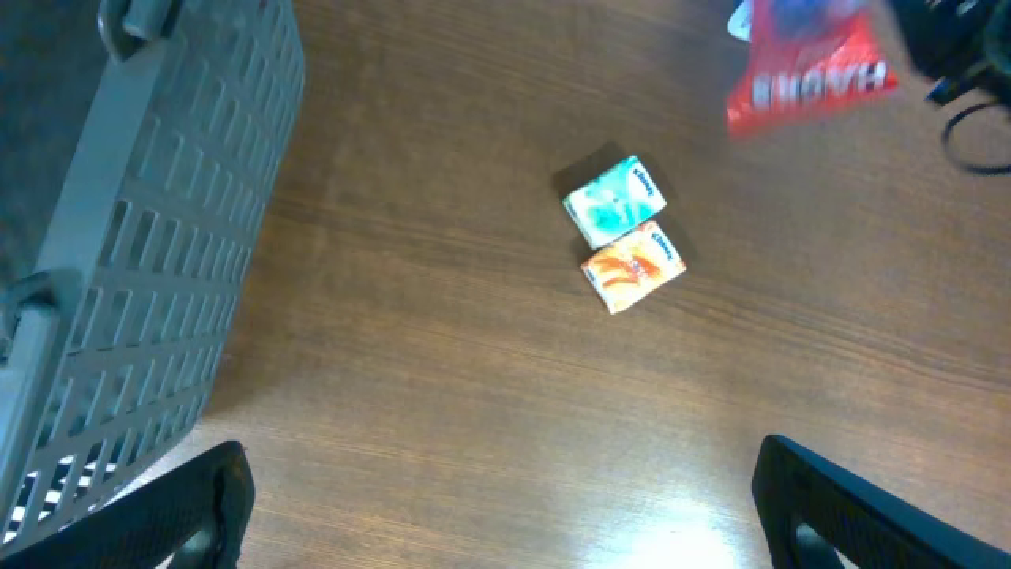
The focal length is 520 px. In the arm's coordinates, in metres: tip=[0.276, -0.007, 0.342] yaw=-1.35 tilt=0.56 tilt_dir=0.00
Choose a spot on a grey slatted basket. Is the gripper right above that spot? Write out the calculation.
Grey slatted basket: at (106, 370)
Where the gripper would land: (449, 359)
Error right in the image ≈ -0.164 m
Error up in the image ≈ 0.004 m
Image right, in the arm's axes = (cos(yaw), sin(yaw)) = (cos(-1.35), sin(-1.35)) = (0.219, -0.976)
Image up, in the arm's axes = (-sin(yaw), cos(yaw)) = (0.976, 0.219)
Move = error right × image right + error up × image up = -0.164 × (0.219, -0.976) + 0.004 × (0.976, 0.219) = (-0.032, 0.161) m
Goal = tip + move = (0.276, -0.007) + (-0.032, 0.161) = (0.244, 0.154) m
Length of the move = √((-0.032)² + 0.161²) = 0.164 m
Lined up (within 0.02 m)? 0.164 ≥ 0.02, so no
